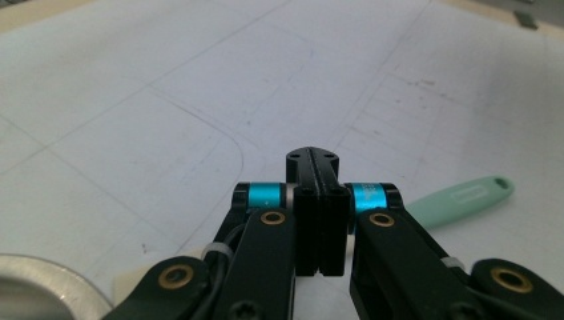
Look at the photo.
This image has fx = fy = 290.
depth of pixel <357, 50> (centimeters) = 27.1
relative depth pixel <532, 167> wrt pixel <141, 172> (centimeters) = 3.5
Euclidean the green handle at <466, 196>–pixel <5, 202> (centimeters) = 24.2
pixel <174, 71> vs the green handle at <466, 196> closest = green handle at <466, 196>
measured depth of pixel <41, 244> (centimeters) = 12.7
